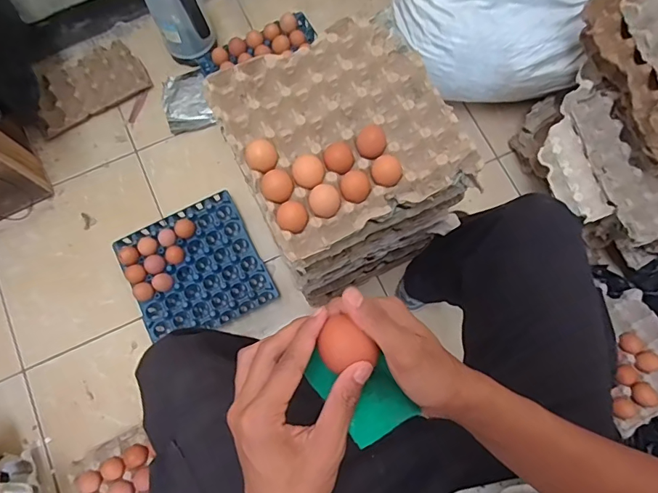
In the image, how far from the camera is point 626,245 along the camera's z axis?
96.0 cm

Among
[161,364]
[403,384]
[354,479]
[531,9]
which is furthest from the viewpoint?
[531,9]

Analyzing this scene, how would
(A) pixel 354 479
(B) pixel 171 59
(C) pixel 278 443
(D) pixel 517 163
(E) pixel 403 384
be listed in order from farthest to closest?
(B) pixel 171 59 > (D) pixel 517 163 > (A) pixel 354 479 > (E) pixel 403 384 > (C) pixel 278 443

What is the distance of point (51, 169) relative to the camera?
1167 millimetres

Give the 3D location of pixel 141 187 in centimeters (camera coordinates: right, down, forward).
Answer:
(-47.3, -14.7, 115.6)

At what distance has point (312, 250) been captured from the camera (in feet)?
2.05

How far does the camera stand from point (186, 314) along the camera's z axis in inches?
40.07

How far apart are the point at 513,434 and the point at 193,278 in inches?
33.02

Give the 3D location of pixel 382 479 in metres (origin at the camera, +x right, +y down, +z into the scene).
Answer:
(0.052, 0.227, 0.433)

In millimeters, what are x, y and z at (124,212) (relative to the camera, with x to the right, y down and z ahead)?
(-506, -83, 1135)

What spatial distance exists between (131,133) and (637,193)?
1152 millimetres

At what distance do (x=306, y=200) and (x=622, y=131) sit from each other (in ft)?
2.06

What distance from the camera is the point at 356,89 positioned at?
0.67m

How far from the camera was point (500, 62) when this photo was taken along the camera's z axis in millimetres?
969

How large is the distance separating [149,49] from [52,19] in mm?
231

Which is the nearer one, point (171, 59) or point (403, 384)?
point (403, 384)

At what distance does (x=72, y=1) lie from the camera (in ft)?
3.87

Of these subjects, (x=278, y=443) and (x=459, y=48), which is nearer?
(x=278, y=443)

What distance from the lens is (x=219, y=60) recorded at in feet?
3.67

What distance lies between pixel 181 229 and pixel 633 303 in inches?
39.71

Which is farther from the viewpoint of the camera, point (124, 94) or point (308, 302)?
point (124, 94)

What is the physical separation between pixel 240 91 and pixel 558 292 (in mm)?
509

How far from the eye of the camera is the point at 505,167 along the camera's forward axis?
114.5 centimetres
